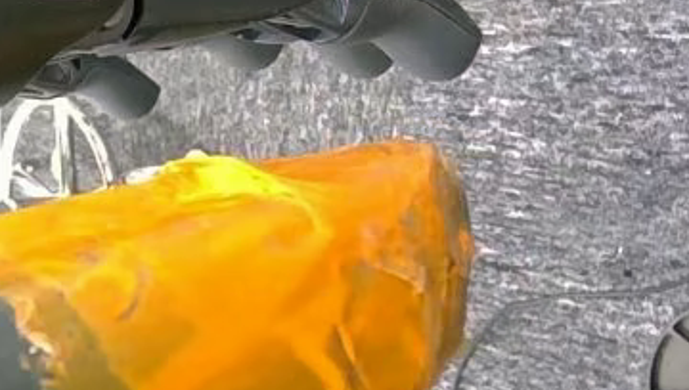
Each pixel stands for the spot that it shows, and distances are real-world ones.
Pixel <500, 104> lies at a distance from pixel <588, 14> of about 8.2 cm.
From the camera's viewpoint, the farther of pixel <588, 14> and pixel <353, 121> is pixel <353, 121>.
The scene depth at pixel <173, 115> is 83.6 cm.
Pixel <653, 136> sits 53.4 cm from the camera.
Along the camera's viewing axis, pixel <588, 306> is 57.1 cm out.
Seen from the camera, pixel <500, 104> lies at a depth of 60.2 cm.
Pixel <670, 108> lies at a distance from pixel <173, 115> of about 48.1 cm.
